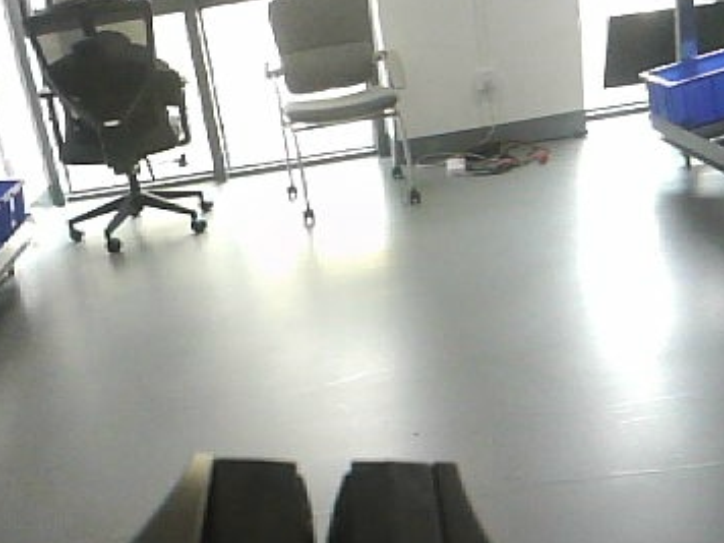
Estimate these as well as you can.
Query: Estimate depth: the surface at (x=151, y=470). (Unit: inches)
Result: approx. 85.7 inches
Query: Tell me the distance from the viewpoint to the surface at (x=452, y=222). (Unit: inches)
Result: approx. 147.2 inches
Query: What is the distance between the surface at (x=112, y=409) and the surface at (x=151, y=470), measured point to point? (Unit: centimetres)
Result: approx. 38.7 centimetres
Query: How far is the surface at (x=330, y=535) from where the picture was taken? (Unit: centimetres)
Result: approx. 11.0 centimetres
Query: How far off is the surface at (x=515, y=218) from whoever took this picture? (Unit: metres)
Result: approx. 3.656 metres
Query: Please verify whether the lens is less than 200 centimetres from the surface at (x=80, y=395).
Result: no
